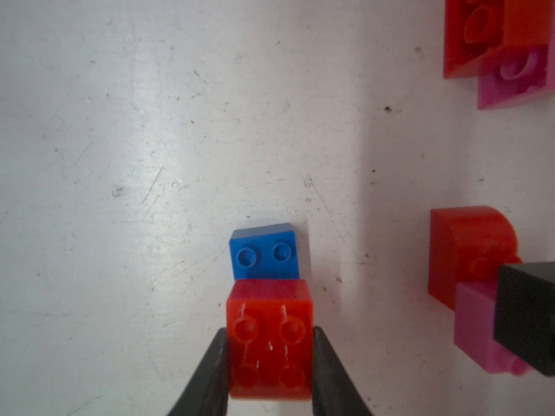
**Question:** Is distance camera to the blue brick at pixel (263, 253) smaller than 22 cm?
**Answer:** yes

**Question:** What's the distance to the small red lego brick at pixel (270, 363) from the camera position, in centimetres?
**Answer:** approx. 8.4 cm

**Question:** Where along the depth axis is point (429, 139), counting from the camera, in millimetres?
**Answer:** approx. 132 mm

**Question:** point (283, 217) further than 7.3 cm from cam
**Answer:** yes

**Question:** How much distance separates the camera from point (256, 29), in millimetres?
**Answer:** approx. 119 mm

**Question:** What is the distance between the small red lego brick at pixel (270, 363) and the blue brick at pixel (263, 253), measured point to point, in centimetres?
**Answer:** approx. 4.2 cm

